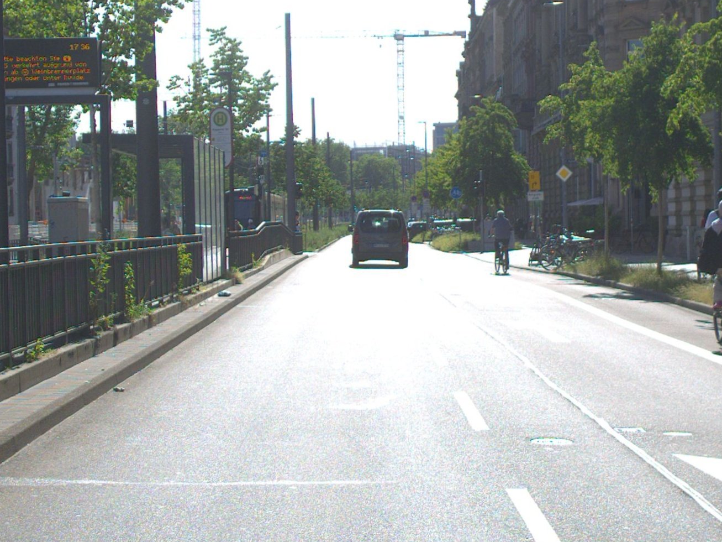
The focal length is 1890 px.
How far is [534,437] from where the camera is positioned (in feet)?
43.9

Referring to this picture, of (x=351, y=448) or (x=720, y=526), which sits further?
(x=351, y=448)

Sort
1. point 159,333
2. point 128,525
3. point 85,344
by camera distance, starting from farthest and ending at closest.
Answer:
point 159,333 > point 85,344 > point 128,525

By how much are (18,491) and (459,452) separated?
3.26 metres

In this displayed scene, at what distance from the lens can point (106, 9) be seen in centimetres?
2606

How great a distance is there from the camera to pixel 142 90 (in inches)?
988

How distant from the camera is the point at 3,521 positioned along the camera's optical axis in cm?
951

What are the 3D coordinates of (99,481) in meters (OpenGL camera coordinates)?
(-1.53, -1.22, -11.07)

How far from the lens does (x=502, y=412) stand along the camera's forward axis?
596 inches

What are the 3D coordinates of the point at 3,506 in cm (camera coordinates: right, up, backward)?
(-188, -123, -993)

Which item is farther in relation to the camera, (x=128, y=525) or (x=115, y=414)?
(x=115, y=414)

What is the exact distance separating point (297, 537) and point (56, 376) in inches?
283

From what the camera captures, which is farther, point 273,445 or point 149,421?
point 149,421

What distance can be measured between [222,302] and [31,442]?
1828cm

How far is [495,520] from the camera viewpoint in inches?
383

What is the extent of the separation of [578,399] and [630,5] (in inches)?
2507

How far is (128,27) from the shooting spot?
2529 centimetres

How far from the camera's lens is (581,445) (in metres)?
13.2

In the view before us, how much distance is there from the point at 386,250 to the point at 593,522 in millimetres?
49659

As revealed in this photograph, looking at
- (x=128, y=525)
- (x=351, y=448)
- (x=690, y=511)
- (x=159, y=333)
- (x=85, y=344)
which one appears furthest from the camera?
(x=159, y=333)

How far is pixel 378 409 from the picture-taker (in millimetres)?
15163

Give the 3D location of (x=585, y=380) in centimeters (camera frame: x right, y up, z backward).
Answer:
(214, -104, -1806)

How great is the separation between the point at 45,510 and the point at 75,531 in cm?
75
